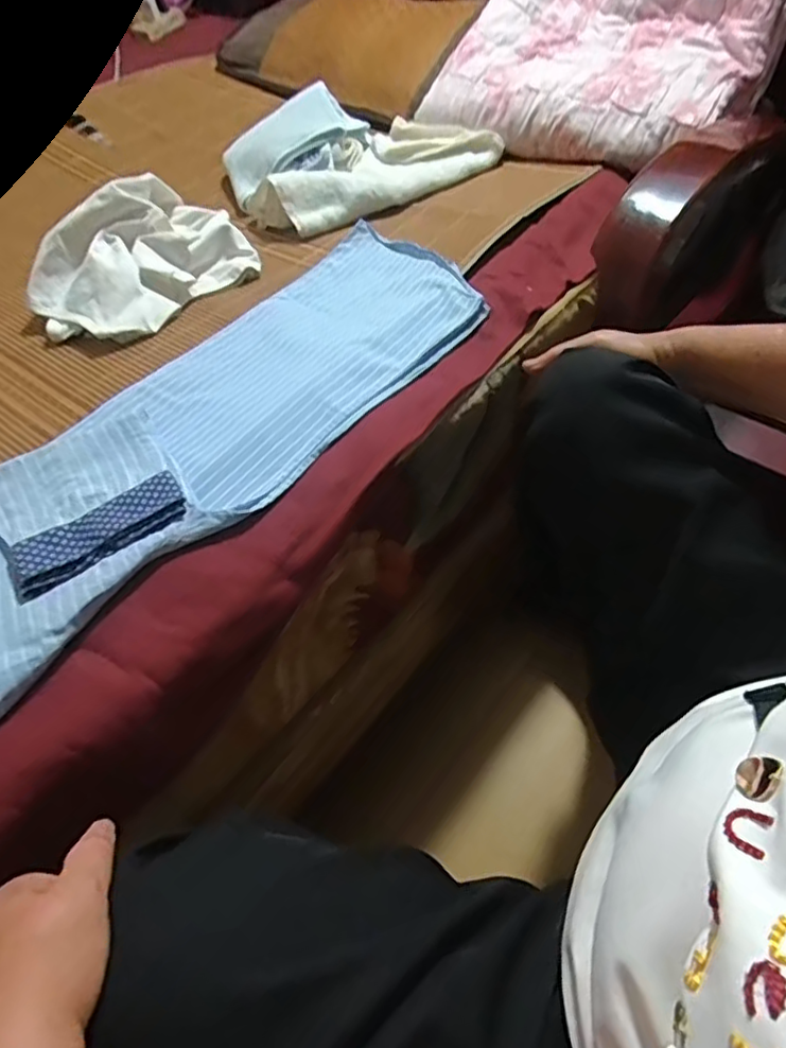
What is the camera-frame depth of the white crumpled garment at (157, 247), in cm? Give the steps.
Edge pixels: (32, 313), (222, 210)
True size across the line of sight ≈ 25.3 cm
Size in the image = √((222 - 32)² + (313 - 210)²) = 216 px
Focal length ≈ 630 px
Distance from the camera = focal length · true size / size in the image = 630 · 25.3 / 216 = 73.8 cm
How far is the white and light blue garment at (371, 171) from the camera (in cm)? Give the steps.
Edge pixels: (248, 219), (494, 132)
True size across the line of sight ≈ 37.5 cm
Size in the image = √((494 - 248)² + (219 - 132)²) = 261 px
Distance from the camera = focal length · true size / size in the image = 630 · 37.5 / 261 = 90.5 cm
